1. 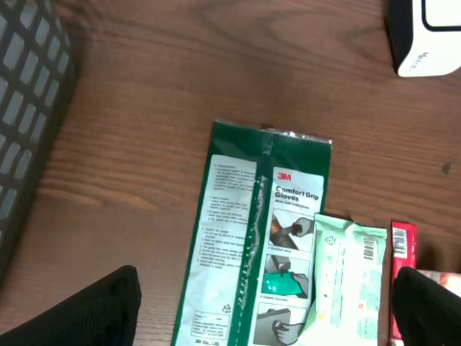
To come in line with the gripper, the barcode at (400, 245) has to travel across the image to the left.
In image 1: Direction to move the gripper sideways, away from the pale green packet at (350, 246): left.
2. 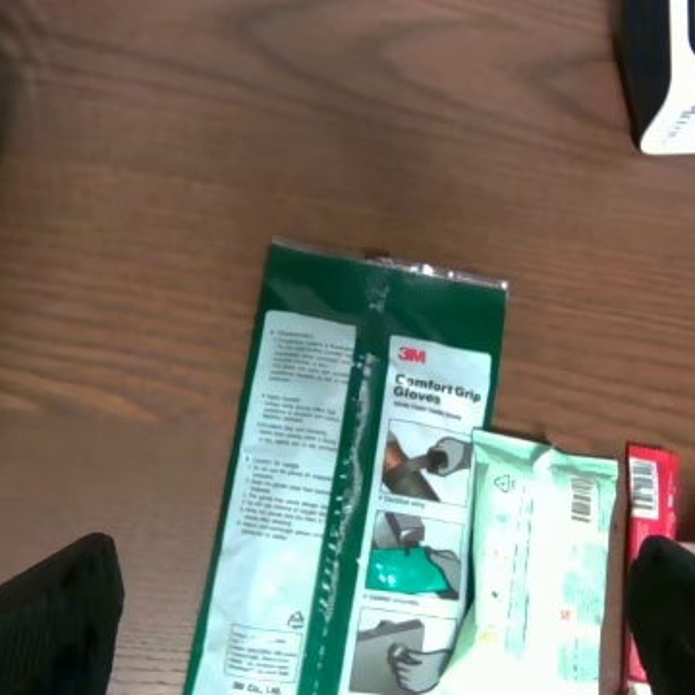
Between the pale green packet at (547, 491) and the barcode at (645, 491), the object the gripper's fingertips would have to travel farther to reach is the barcode.
